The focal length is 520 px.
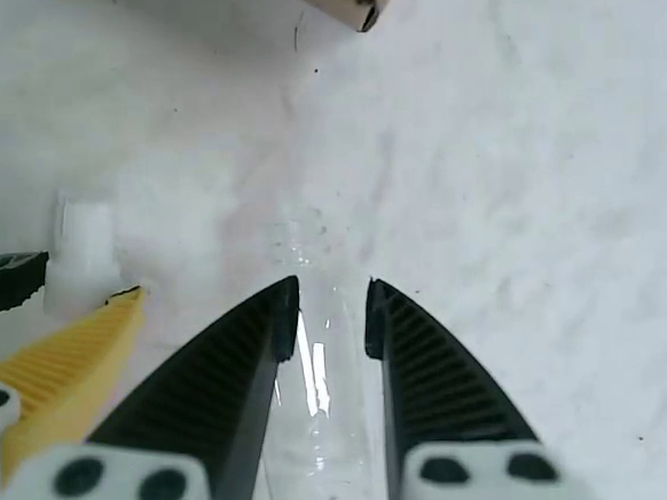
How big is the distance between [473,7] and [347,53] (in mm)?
41

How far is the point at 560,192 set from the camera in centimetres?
17.6

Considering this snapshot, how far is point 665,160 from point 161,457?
17.8 centimetres

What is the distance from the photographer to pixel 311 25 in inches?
6.40

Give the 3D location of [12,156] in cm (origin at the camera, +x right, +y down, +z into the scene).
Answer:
(-10.6, -3.1, 17.2)

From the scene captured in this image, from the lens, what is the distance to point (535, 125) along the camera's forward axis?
0.170m

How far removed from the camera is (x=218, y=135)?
0.169 m

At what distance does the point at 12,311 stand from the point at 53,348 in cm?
5.9

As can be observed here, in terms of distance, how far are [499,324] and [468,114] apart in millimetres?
77

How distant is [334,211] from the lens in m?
0.175

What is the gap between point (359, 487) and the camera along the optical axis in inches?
7.80

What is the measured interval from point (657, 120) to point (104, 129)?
0.594ft

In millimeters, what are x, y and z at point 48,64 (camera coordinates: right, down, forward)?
(-90, -59, 165)

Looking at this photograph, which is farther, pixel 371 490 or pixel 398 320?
pixel 371 490

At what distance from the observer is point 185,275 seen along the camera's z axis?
0.591 ft

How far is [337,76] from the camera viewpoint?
0.165 metres

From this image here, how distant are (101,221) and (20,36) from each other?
2.47 inches

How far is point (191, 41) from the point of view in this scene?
0.534ft

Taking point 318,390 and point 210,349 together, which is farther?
point 318,390

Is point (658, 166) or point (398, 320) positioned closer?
point (398, 320)

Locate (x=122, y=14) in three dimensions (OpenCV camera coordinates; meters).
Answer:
(-0.066, -0.074, 0.161)
